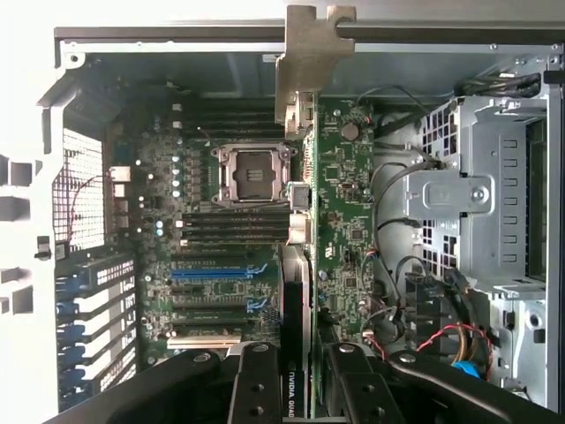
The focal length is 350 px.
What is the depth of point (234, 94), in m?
0.407
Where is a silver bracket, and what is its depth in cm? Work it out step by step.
Position in the image: (436, 194)
Edge pixels: (404, 195), (491, 195)
Size in pixels = 491 - 404 = 87 px
True size ≈ 8.5 cm
Depth = focal length × true size / size in pixels = 350 × 8.5 / 87 = 34.2 cm
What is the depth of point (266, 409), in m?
0.073
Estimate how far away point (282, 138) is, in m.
0.413
